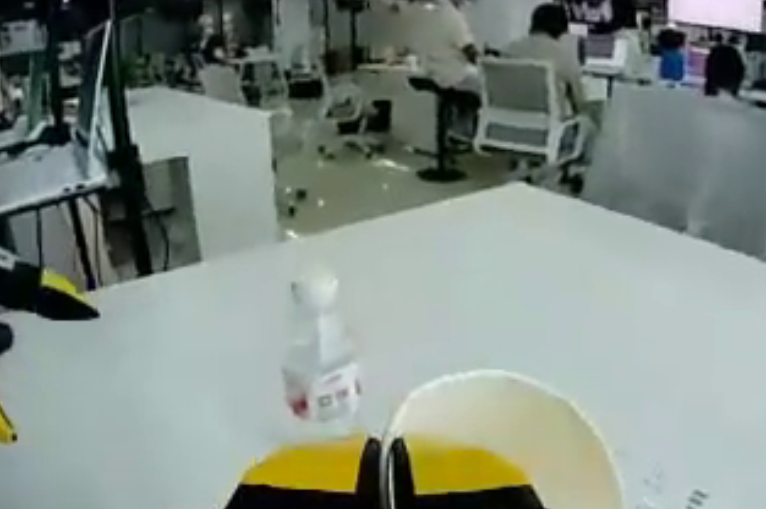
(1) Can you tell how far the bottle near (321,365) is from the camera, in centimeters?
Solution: 36.3 cm
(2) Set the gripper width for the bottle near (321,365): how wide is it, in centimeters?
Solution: 4.9 cm
